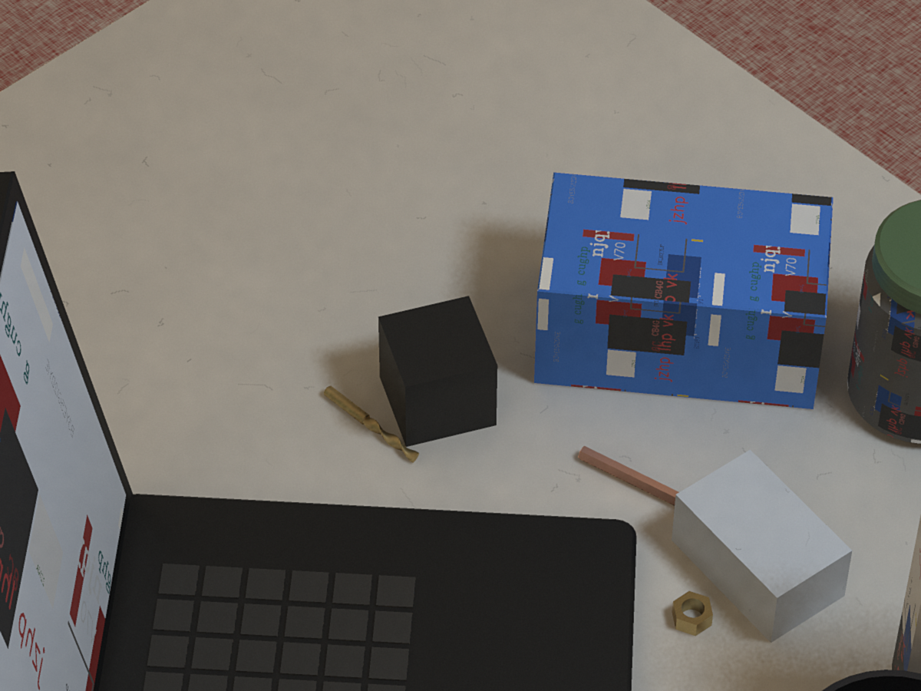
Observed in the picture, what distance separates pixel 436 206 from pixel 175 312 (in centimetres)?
14.1

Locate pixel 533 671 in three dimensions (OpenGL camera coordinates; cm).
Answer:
(3.1, -13.9, -133.0)

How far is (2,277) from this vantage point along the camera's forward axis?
1211mm

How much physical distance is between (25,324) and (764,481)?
0.340m

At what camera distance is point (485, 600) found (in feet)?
4.441

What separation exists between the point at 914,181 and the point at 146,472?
1102 millimetres

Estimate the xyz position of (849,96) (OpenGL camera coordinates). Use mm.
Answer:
(305, 195, -2442)

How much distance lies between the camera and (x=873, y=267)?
1372 millimetres

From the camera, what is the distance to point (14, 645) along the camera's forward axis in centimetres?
120.5

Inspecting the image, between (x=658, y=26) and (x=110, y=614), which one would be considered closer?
(x=110, y=614)

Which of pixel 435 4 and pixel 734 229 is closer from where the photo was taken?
pixel 734 229

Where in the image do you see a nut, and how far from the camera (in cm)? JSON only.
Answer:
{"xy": [694, 604], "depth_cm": 136.2}

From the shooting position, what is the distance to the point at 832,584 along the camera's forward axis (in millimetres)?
1355

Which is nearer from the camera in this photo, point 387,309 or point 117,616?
point 117,616

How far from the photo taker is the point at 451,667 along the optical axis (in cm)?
133.1

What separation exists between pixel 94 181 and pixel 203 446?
17.7cm

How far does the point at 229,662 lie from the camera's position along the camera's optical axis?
1.331 m

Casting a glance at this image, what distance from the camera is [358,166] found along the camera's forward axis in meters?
1.536
